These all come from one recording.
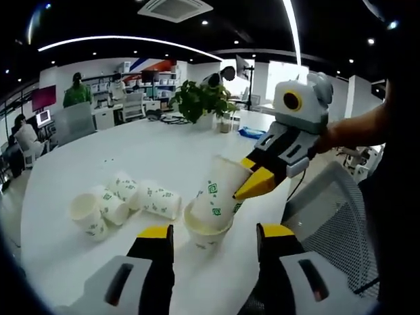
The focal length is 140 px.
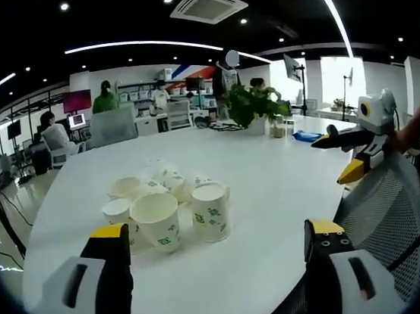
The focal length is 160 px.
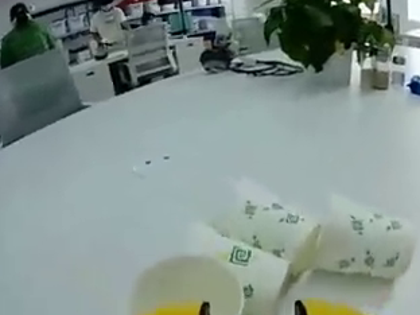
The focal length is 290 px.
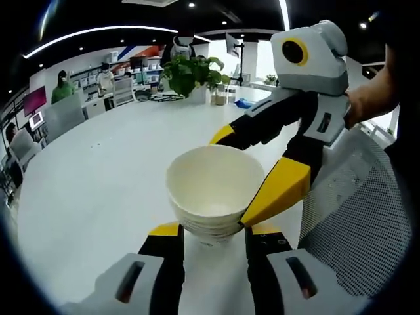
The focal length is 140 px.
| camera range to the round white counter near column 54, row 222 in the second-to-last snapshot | 15 inches |
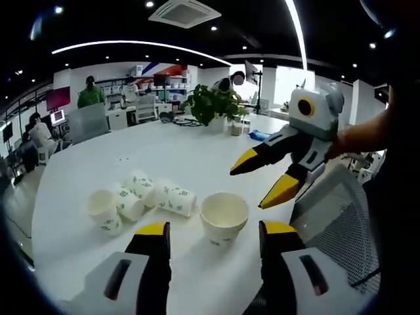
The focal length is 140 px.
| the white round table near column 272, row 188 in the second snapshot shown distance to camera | 15 inches |
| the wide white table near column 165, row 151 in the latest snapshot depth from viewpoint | 23 inches |
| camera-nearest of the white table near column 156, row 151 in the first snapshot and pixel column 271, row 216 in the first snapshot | pixel column 271, row 216 in the first snapshot |
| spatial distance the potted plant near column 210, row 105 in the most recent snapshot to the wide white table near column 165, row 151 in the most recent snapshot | 14 inches |
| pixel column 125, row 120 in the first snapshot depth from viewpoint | 97 inches |
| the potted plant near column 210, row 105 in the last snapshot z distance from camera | 29 inches |
